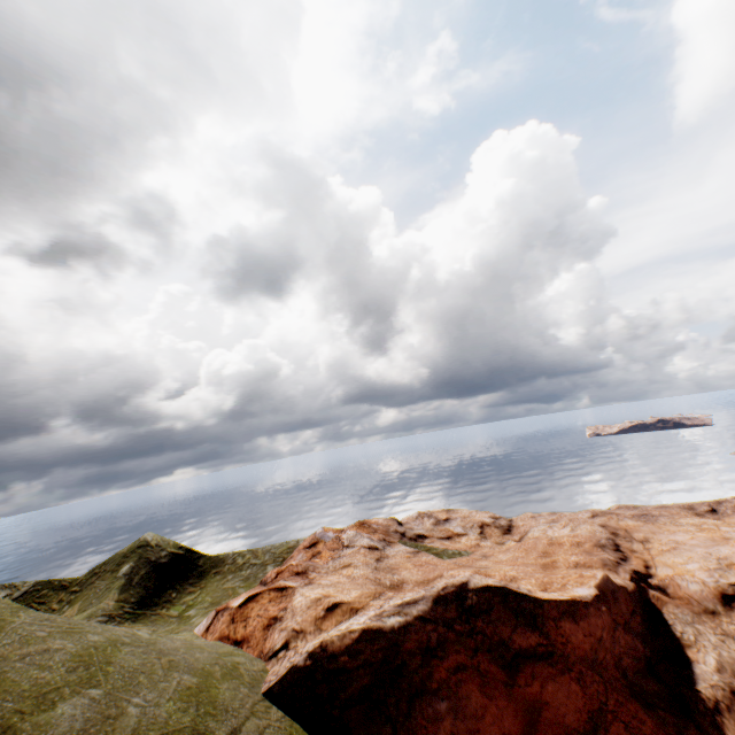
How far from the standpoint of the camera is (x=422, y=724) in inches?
543

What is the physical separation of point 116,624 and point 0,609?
14.4 meters

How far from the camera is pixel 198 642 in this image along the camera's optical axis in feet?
53.3

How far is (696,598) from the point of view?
25953 millimetres

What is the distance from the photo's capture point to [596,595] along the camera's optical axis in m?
19.5

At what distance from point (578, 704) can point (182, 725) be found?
615 inches

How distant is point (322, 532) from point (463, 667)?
16053mm

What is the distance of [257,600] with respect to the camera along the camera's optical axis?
18969 mm

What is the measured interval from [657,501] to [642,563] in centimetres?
5810

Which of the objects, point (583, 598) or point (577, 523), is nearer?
point (583, 598)

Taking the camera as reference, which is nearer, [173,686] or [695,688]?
[173,686]

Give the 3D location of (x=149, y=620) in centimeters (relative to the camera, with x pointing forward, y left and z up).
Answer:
(2450, 1451, -1688)

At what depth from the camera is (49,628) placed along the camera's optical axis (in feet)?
39.9

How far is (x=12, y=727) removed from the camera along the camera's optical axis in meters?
8.79

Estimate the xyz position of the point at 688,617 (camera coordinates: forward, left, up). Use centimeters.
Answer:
(2388, -2085, -1623)

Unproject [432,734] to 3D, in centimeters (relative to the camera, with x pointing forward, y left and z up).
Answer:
(1364, -241, -1362)

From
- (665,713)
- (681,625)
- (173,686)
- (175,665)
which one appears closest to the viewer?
(173,686)

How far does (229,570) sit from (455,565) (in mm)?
17987

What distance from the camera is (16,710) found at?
9211mm

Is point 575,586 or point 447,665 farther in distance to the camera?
point 575,586

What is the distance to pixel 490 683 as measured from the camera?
49.6 feet

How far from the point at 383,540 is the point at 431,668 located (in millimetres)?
15781

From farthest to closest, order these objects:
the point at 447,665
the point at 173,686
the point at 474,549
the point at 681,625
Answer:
the point at 474,549
the point at 681,625
the point at 447,665
the point at 173,686
